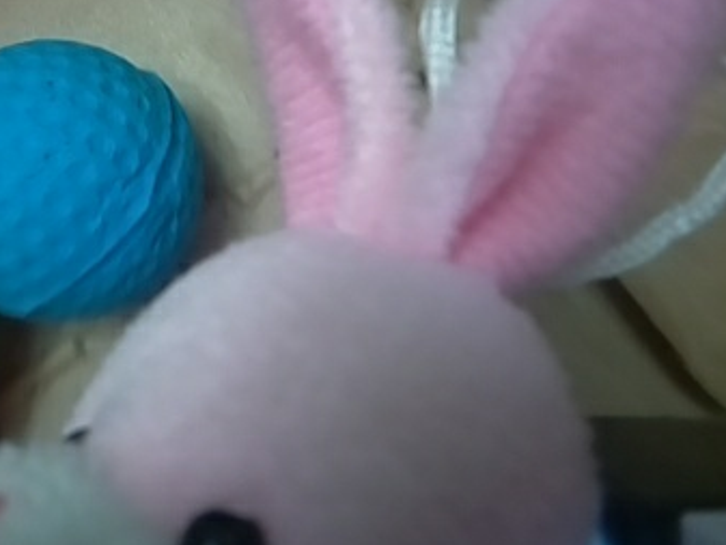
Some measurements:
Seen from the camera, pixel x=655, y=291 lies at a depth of 122 mm.
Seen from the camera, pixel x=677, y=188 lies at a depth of 123 mm.
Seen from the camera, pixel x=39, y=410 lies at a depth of 115 mm.
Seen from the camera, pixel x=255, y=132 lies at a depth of 117 mm.
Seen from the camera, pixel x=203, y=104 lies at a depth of 116 mm.
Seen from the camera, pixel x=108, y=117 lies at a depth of 90 mm.
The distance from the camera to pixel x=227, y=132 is 116 mm.
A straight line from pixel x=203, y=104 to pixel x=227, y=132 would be 6 mm long.
